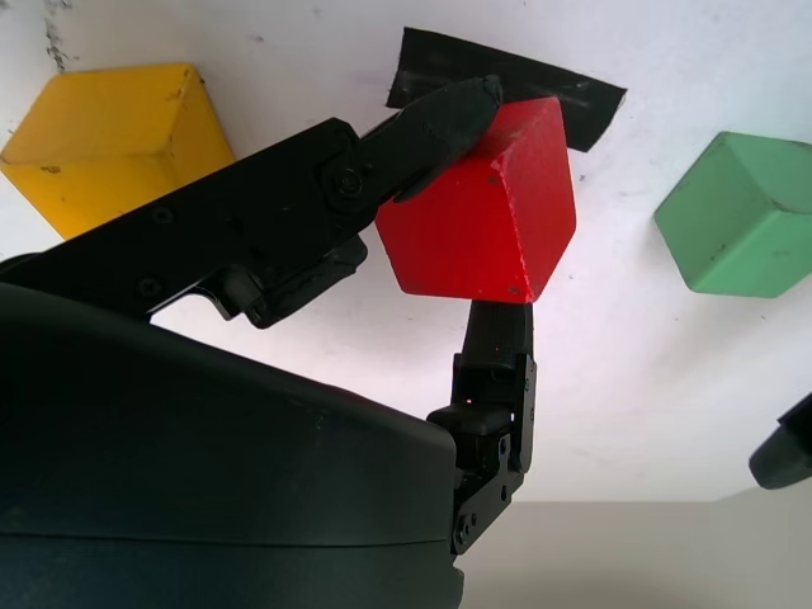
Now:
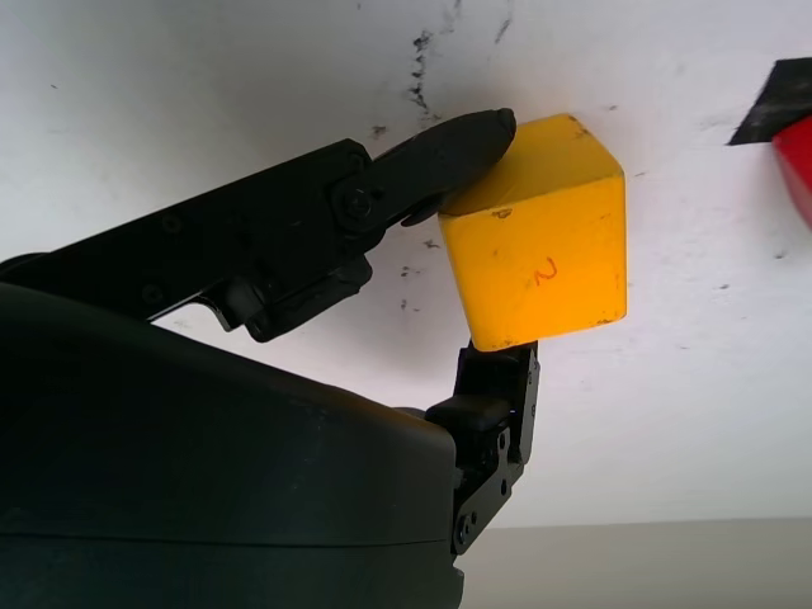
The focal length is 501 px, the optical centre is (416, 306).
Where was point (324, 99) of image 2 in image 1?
out of view
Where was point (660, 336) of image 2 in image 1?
[392, 312]
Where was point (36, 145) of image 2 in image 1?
out of view
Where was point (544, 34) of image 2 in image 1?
out of view
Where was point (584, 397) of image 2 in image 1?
[333, 370]
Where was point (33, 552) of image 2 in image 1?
on the gripper
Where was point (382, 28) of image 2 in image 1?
out of view
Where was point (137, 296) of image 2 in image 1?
on the gripper
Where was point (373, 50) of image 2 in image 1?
out of view
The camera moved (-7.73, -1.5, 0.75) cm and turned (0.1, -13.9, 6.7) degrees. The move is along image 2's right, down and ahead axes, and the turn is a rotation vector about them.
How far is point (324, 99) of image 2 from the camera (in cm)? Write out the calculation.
Same point in image 1: out of view, so can't triangulate
Estimated depth: about 15.1 cm
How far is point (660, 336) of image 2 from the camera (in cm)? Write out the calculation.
Same point in image 1: (392, 312)
Lens distortion: small
Corrected for the turn = (392, 312) rotated by (-0.1, 13.9, -6.7) degrees = (515, 309)
Parallax in x = 515 - 660 = -145 px
Pixels from centre = 515 - 416 = 99 px
Depth = (focal length * move right - pixels from centre * move ahead) / parallax = (501 * (-7.73) - 99 * 0.75) / (-145) = (-3872.73 - 74.25) / (-145) = -3946.98 / (-145) = 27.2 cm
